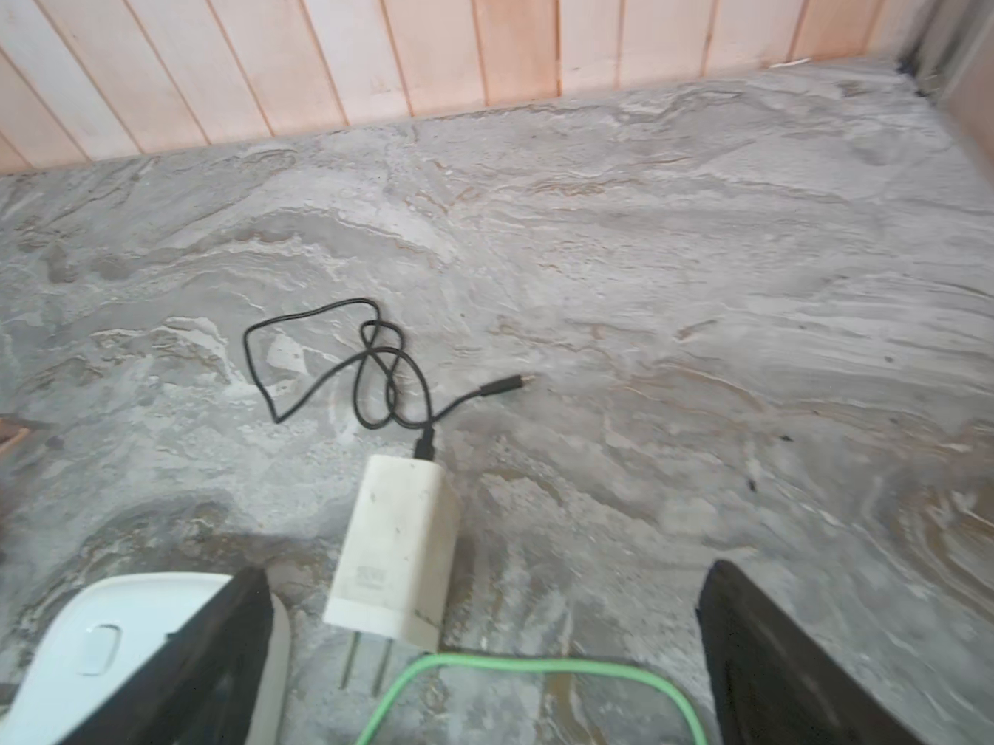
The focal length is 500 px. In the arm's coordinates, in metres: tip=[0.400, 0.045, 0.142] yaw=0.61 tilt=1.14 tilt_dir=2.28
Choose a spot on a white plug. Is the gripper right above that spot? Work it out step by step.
White plug: at (401, 549)
Going straight down, the gripper lands at: (536, 656)
Error right in the image ≈ -0.040 m
Error up in the image ≈ 0.027 m
Image right, in the arm's axes = (cos(yaw), sin(yaw)) = (cos(0.61), sin(0.61)) = (0.820, 0.573)
Image up, in the arm's axes = (-sin(yaw), cos(yaw)) = (-0.573, 0.820)
Move = error right × image right + error up × image up = -0.040 × (0.820, 0.573) + 0.027 × (-0.573, 0.820) = (-0.048, -0.001) m
Target = tip + move = (0.400, 0.045) + (-0.048, -0.001) = (0.352, 0.044) m
Length of the move = √((-0.048)² + (-0.001)²) = 0.048 m
Lined up (within 0.02 m)? 0.048 ≥ 0.02, so no
